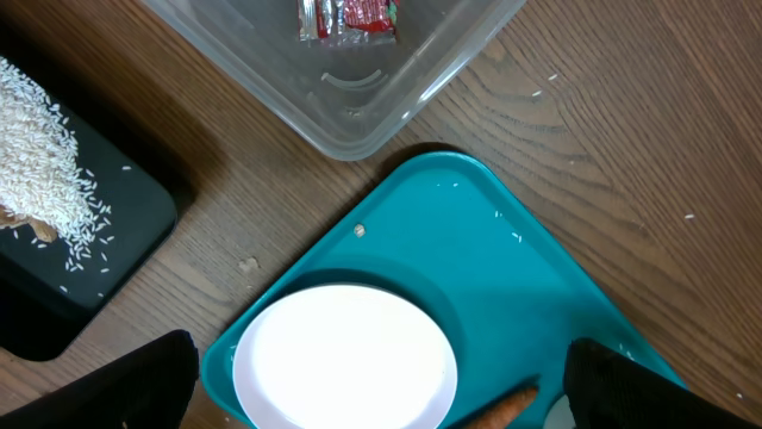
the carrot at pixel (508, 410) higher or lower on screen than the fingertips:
lower
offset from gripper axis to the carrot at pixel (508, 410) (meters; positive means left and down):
-0.113, 0.233
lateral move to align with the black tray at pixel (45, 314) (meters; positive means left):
0.276
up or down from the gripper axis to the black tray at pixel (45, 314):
down
